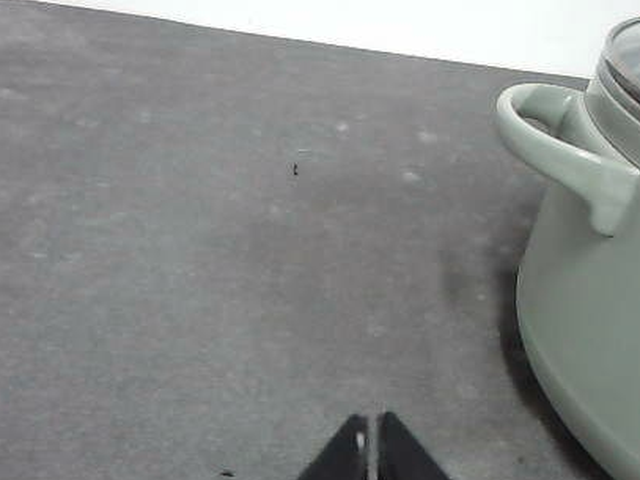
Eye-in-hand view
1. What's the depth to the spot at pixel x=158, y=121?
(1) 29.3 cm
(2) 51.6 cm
2
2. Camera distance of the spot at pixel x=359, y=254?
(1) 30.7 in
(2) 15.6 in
2
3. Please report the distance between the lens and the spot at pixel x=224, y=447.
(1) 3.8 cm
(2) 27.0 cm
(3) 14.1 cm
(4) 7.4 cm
2
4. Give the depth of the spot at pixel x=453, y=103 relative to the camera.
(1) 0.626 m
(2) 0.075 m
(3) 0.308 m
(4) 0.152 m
1
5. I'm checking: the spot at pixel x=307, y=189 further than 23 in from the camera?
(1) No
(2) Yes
1
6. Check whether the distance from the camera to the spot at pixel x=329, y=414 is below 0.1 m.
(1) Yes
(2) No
2
